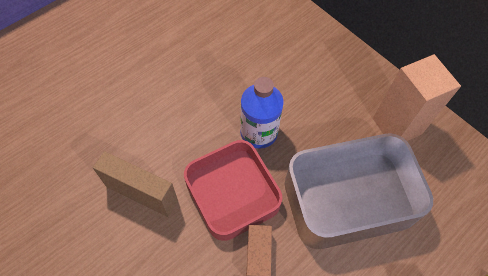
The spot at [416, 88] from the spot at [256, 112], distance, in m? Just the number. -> 0.247
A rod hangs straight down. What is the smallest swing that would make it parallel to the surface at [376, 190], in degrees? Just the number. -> 90
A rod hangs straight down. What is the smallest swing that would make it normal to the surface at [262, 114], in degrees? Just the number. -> 54
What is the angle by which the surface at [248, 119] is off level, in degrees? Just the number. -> 90
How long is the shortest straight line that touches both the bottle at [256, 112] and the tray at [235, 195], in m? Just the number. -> 0.010
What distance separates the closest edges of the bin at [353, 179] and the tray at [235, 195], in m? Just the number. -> 0.014
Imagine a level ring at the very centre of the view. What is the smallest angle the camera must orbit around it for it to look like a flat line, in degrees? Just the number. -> 62
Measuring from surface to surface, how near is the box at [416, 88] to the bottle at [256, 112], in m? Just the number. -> 0.181
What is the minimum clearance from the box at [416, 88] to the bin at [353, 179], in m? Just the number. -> 0.020
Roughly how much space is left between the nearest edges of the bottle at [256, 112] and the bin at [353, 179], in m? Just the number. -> 0.061
